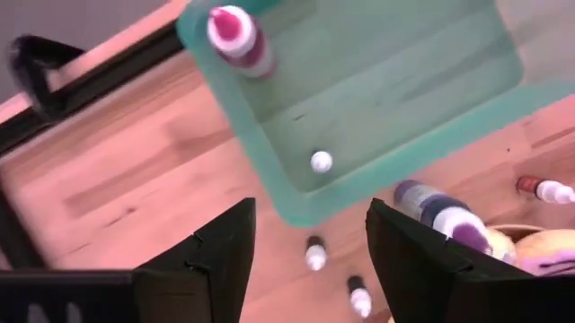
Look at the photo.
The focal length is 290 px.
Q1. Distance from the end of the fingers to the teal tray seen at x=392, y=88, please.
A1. I'd put it at 197 millimetres.

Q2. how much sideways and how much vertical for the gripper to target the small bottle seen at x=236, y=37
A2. Shift it 42 millimetres left and 67 millimetres up.

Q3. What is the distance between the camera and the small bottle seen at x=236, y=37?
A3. It's roughly 175 millimetres from the lens.

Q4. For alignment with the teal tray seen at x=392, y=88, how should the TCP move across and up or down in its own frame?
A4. It's 83 millimetres right and 30 millimetres up.

